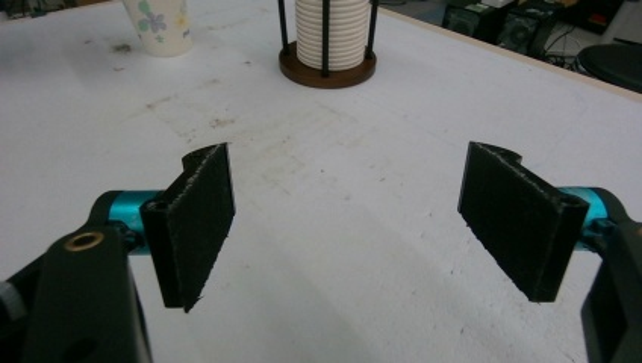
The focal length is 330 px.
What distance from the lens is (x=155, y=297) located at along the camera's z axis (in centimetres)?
17.4

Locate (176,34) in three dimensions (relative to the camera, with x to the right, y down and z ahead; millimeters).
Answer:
(-161, -165, 366)

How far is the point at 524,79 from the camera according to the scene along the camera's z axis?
0.355 m

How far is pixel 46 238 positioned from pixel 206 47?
27.9cm

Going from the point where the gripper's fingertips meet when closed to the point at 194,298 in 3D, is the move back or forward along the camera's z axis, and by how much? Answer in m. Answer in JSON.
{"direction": "back", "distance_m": 0.032}

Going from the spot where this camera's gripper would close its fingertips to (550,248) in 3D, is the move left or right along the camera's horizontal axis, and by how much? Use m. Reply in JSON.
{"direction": "right", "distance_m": 0.041}

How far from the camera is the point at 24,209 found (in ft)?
0.707

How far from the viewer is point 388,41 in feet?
1.375

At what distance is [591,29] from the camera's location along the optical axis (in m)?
2.020

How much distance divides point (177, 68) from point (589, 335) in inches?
15.35

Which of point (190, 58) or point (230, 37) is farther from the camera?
point (230, 37)

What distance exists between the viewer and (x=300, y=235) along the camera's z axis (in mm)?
205

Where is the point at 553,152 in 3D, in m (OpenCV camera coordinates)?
(0.191, -0.024, 0.268)

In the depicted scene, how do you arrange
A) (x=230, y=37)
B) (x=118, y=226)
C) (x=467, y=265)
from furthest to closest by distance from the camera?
1. (x=230, y=37)
2. (x=467, y=265)
3. (x=118, y=226)

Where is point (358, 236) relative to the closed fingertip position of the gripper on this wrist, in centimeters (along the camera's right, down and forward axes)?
(1.4, 2.8, 9.2)

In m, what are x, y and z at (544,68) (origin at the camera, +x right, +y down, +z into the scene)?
(0.256, -0.128, 0.373)

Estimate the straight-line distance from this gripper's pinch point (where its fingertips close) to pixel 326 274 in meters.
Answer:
0.087

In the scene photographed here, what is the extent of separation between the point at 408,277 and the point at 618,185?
0.615 ft

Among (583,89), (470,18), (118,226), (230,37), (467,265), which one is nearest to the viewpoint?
(118,226)

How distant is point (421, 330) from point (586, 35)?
2.515m

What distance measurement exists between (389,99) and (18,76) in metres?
0.381

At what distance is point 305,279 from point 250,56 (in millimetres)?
289

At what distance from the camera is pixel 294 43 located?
0.380m

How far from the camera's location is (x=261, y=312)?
0.170m

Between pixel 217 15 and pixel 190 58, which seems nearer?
pixel 190 58

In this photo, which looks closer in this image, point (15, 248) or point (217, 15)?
point (15, 248)

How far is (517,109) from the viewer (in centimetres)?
31.1
